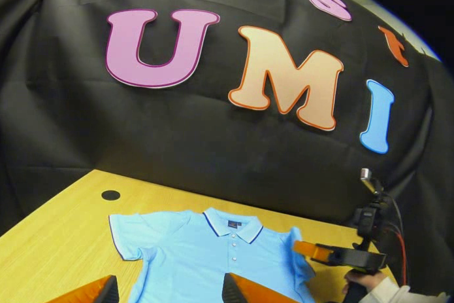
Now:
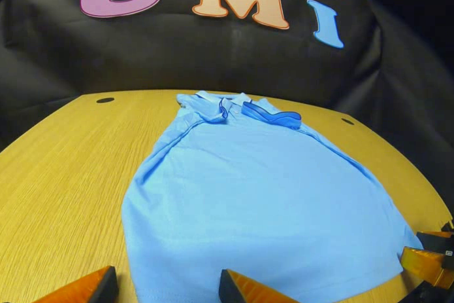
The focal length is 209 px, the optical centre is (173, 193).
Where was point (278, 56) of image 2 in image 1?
[310, 169]
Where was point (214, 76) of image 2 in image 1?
[232, 188]
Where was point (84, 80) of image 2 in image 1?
[100, 151]
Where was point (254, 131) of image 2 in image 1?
hidden
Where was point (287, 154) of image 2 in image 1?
out of view
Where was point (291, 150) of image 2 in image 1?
out of view
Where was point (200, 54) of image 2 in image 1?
[224, 157]
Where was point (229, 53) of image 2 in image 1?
[257, 160]
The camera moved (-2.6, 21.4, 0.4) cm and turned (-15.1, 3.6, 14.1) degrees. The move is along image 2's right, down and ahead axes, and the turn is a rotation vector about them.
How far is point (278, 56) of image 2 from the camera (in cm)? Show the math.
Same point in image 1: (310, 169)
Lens distortion: too large to triangulate
Depth by eye ≈ 49.2 cm
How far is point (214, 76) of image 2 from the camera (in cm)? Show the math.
Same point in image 1: (232, 188)
Lens distortion: too large to triangulate
Depth by eye ≈ 58.5 cm
